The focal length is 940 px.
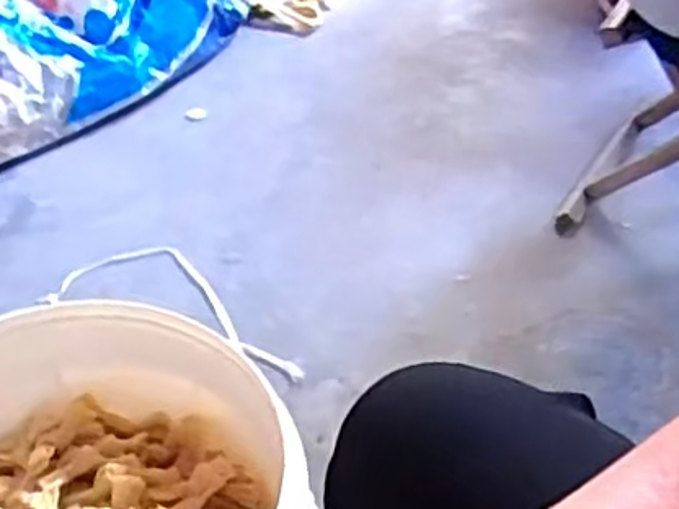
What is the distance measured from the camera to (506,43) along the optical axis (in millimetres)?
1585

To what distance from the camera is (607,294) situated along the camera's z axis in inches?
45.60

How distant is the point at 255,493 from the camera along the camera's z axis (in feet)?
2.218

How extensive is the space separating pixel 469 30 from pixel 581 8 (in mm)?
211

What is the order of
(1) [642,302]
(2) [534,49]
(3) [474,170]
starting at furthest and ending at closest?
(2) [534,49] → (3) [474,170] → (1) [642,302]

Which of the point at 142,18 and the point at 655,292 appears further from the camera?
the point at 142,18

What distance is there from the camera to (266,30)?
1.632 meters

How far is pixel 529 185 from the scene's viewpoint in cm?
137.6

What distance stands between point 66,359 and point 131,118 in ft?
2.577

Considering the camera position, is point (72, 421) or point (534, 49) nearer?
point (72, 421)

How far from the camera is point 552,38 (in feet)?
5.287

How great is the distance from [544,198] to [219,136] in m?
0.492

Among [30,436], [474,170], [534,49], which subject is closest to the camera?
[30,436]

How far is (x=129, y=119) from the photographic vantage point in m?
1.413

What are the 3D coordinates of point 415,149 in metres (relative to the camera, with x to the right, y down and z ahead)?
(0.112, -0.156, 1.427)

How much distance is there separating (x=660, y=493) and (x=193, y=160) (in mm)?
1137

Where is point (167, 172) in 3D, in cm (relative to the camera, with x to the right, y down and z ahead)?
(-25.4, -12.0, 138.0)

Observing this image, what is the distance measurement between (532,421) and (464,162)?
945 mm

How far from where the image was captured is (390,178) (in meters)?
1.363

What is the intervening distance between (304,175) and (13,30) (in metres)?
0.463

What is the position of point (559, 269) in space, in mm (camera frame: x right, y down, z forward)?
(277, 21, 1207)

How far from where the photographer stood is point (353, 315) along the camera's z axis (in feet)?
3.728

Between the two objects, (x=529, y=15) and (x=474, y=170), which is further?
(x=529, y=15)
